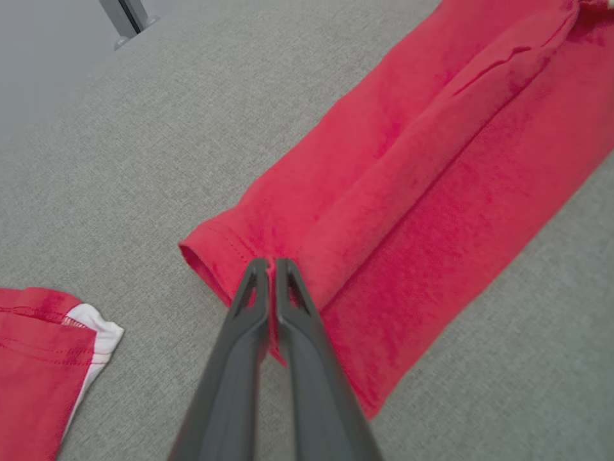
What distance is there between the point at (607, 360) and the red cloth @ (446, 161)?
Approx. 0.113 m.

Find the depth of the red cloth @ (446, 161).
Approx. 0.166 m.

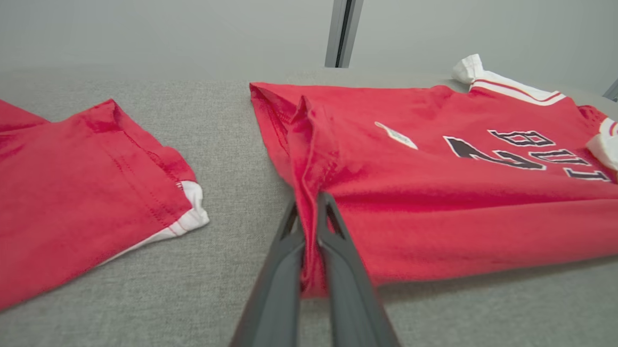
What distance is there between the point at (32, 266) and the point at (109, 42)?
Approx. 0.641 m.

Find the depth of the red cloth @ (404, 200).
Approx. 0.145 m.

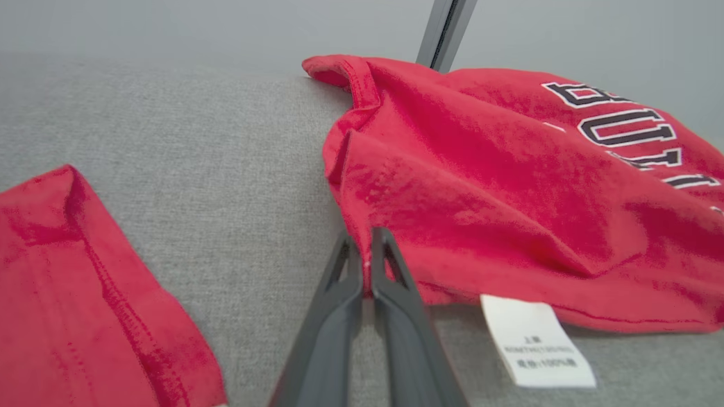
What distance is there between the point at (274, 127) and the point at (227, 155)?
Approx. 0.039 m.

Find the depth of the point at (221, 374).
Approx. 0.107 m.

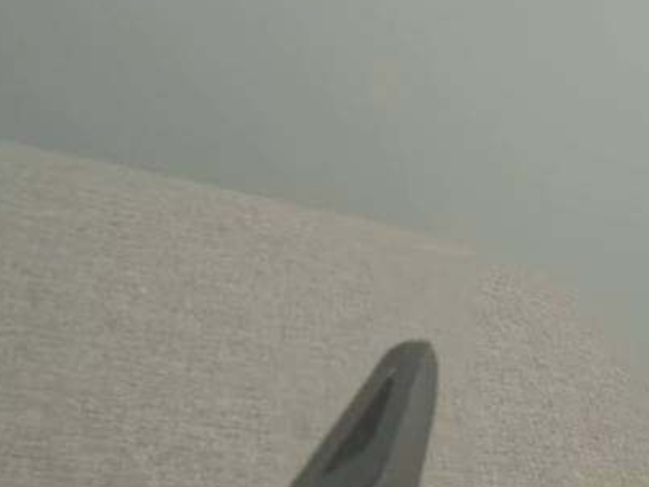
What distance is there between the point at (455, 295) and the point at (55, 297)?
Approx. 0.146 m.

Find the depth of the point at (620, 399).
Approx. 0.310 m.

